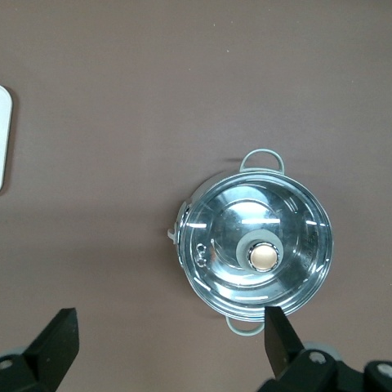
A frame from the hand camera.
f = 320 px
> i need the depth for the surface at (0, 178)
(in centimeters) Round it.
61 cm
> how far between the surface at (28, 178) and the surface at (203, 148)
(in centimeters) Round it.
35 cm
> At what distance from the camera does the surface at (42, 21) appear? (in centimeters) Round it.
60 cm
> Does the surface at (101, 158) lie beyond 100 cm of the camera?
No
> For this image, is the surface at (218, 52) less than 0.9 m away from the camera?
Yes
